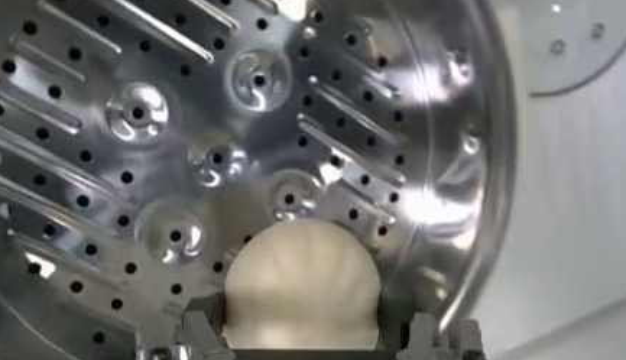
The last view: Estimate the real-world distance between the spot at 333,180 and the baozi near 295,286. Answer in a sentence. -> The spot at 333,180 and the baozi near 295,286 are 96mm apart.
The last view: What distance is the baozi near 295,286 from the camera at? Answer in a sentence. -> From where the picture was taken, the baozi near 295,286 is about 216mm away.
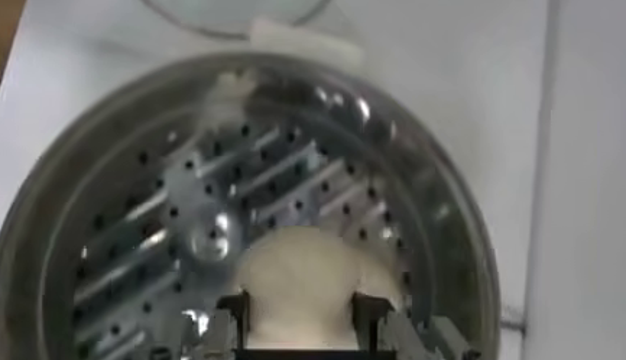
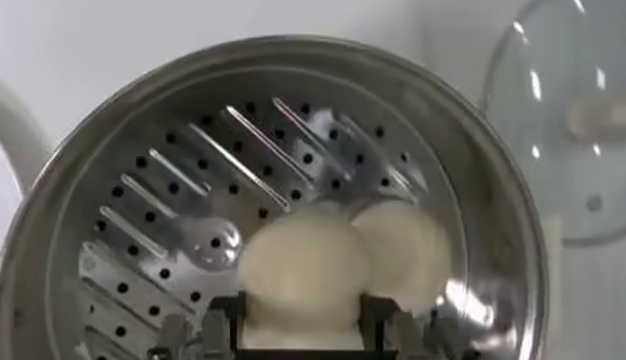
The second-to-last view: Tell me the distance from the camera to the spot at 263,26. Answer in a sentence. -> The range from the camera to the spot at 263,26 is 319mm.
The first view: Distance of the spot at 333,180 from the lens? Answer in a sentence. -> From the lens, the spot at 333,180 is about 296mm away.
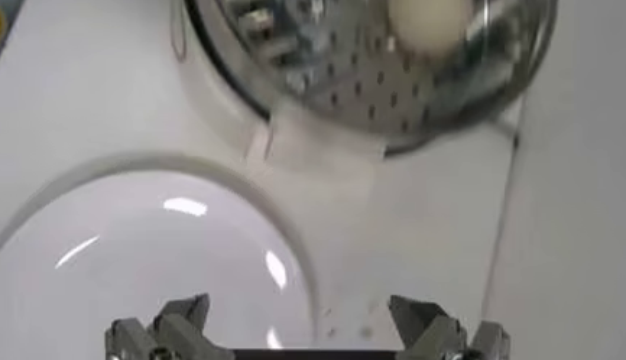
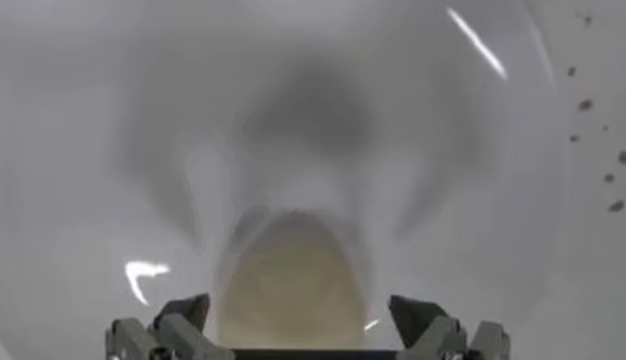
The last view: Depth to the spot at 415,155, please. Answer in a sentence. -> Measured from the camera, the spot at 415,155 is 275mm away.
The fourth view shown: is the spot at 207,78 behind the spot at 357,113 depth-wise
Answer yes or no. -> yes
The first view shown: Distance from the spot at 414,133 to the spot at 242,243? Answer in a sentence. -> A straight line from the spot at 242,243 to the spot at 414,133 would be 129mm long.
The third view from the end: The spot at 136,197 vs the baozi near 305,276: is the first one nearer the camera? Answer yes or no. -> no
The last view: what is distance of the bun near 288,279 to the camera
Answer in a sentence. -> Relative to the camera, the bun near 288,279 sits at a depth of 266mm.
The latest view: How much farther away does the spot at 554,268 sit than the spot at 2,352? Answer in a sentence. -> The depth gap between the spot at 2,352 and the farther spot at 554,268 is 48mm.
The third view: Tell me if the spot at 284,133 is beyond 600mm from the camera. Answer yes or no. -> no
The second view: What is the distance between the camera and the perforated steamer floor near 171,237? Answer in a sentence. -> The distance from the camera to the perforated steamer floor near 171,237 is 326mm.
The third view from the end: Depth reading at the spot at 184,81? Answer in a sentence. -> The camera is separated from the spot at 184,81 by 248mm.
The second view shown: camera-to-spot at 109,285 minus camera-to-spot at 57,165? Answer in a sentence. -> How much farther the spot at 109,285 is than the spot at 57,165 from the camera: 56mm.
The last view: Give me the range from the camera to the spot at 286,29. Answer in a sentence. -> From where the picture was taken, the spot at 286,29 is about 258mm away.
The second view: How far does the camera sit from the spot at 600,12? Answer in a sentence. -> The camera sees the spot at 600,12 at a depth of 548mm.
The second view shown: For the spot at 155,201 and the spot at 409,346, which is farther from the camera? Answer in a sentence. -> Given the spot at 155,201 and the spot at 409,346, the farther one from the lens is the spot at 155,201.
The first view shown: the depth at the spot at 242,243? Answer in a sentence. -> Along the camera's viewing axis, the spot at 242,243 is 284mm out.
